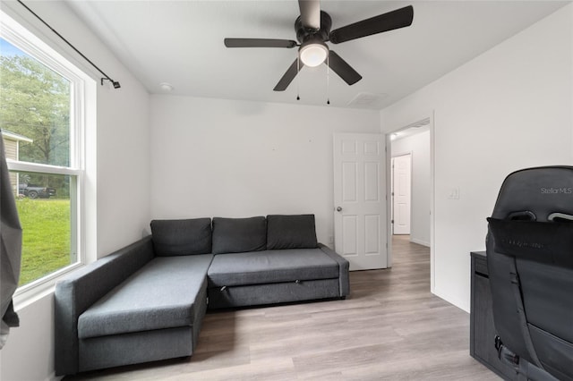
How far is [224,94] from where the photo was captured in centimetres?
295

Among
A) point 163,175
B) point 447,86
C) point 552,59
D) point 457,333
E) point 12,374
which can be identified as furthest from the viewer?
point 163,175

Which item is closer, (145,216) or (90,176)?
(90,176)

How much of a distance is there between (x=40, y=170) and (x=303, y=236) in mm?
2532

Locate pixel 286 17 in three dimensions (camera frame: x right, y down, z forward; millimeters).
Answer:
(3, -1267, 1626)

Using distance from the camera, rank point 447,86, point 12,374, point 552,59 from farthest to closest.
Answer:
point 447,86 > point 552,59 > point 12,374

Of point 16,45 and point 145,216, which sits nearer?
point 16,45

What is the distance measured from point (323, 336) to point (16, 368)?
1.89m

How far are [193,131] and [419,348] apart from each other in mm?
3354

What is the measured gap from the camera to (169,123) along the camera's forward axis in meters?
3.01

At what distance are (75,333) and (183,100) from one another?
2678 millimetres

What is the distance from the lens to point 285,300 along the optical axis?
7.72 ft

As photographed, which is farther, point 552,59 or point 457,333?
point 457,333

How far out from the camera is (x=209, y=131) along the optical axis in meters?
3.10

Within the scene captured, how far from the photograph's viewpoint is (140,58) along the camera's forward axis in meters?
2.16

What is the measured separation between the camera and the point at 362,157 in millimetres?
3412

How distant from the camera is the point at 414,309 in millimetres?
2285

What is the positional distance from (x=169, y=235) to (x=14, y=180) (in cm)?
154

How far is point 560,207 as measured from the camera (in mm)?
855

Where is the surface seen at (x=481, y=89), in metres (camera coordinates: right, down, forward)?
(1.84, -0.95, 2.10)

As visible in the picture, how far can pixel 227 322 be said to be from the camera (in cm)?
209

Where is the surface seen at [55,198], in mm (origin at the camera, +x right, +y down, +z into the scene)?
(-1689, 62, 1629)

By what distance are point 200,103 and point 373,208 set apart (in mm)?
2951
